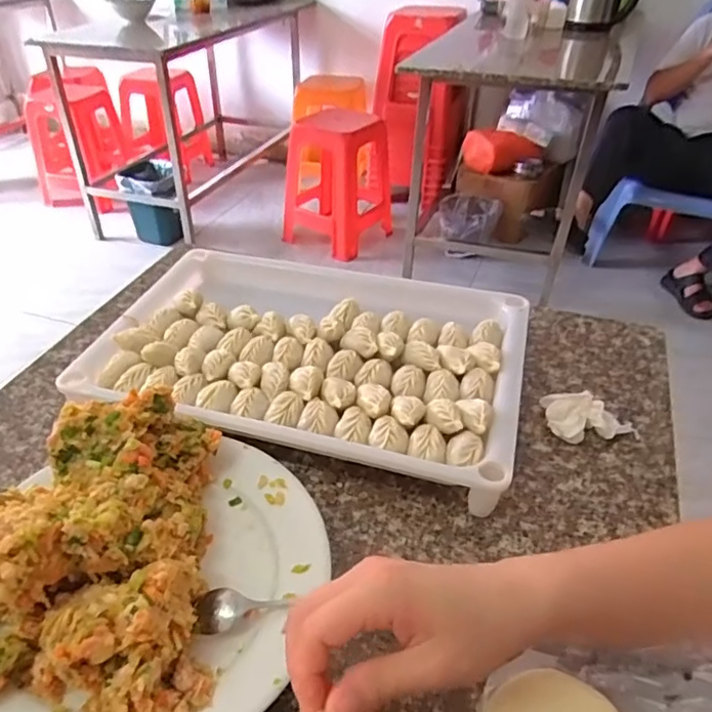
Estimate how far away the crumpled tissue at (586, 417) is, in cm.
48.7
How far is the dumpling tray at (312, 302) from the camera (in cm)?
54.5
